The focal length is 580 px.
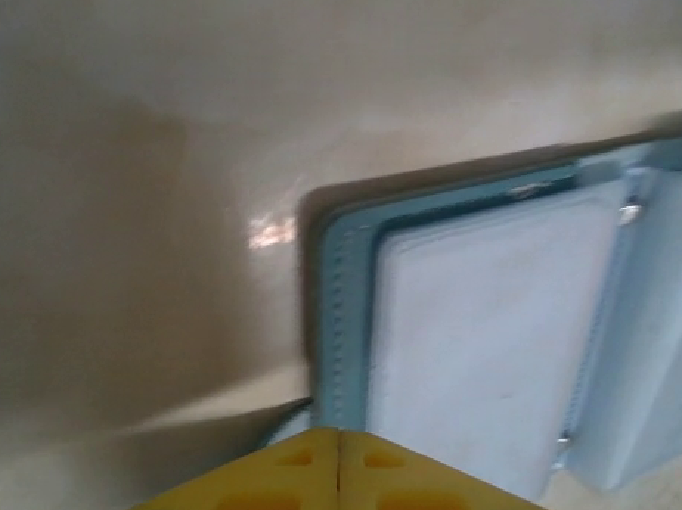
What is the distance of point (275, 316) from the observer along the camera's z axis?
10.0cm

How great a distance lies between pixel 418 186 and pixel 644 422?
99 mm

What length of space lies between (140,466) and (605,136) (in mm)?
111

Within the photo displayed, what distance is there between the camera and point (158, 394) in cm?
9.5

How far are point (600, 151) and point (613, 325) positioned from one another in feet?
0.15

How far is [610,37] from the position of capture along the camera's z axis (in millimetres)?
108

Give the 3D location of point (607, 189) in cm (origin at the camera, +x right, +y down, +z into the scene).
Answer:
(5.4, -1.3, 11.7)

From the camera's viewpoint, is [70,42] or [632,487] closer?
[70,42]

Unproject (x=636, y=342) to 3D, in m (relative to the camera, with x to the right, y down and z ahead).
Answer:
(0.072, 0.021, 0.141)

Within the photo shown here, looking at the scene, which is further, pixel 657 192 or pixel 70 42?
pixel 657 192

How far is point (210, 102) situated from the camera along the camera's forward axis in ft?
0.26

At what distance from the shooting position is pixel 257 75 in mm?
79

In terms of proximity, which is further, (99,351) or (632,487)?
(632,487)

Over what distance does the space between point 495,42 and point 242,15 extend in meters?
0.04

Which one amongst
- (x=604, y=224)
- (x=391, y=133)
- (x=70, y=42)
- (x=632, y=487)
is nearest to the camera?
(x=70, y=42)

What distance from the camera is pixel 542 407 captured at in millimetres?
141

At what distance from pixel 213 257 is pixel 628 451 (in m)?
0.13

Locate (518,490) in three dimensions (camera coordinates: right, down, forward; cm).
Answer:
(4.8, 6.3, 15.6)

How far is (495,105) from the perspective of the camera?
0.335ft

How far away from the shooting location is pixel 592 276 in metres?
0.13

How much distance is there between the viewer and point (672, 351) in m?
0.14

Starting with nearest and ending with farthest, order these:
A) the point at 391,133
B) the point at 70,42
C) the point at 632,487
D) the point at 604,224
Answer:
the point at 70,42 → the point at 391,133 → the point at 604,224 → the point at 632,487
